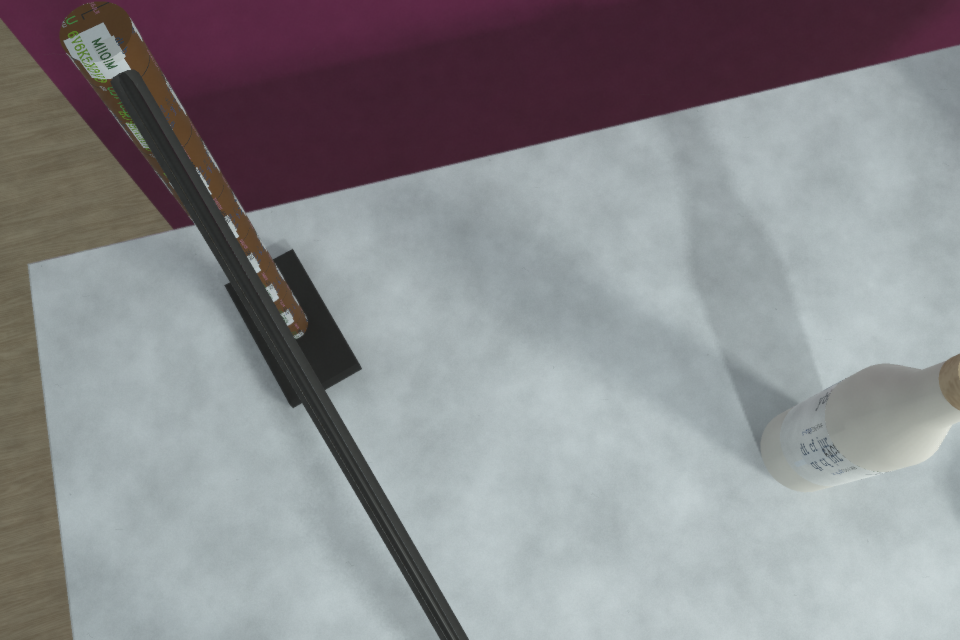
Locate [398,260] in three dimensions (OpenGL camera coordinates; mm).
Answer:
(-63, 46, -653)

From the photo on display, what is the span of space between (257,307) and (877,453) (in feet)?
1.15

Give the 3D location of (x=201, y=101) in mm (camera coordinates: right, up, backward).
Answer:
(-310, 243, -936)

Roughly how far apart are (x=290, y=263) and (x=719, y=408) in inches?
13.31

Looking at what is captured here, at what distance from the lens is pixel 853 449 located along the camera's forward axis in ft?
1.58

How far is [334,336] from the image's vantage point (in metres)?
0.62

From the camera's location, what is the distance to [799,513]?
0.60 metres

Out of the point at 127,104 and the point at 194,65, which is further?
the point at 194,65

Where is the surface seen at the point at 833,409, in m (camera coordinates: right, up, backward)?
(0.207, -0.053, -0.493)

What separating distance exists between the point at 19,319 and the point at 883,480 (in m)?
1.32

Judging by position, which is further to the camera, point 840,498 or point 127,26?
point 840,498

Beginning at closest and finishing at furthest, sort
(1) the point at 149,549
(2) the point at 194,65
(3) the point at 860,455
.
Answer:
(3) the point at 860,455 → (1) the point at 149,549 → (2) the point at 194,65

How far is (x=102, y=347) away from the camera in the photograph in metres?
0.63

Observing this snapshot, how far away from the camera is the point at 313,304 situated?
625mm

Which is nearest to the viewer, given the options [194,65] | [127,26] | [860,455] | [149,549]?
[127,26]

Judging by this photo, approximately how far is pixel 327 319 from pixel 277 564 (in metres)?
0.18

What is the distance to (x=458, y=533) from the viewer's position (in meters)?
0.59

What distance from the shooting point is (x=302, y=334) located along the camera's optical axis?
61.7 centimetres

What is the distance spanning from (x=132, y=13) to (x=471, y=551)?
0.58m

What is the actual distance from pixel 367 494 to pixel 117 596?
331 millimetres

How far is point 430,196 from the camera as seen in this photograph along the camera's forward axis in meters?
0.67

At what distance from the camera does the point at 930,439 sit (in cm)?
44.9
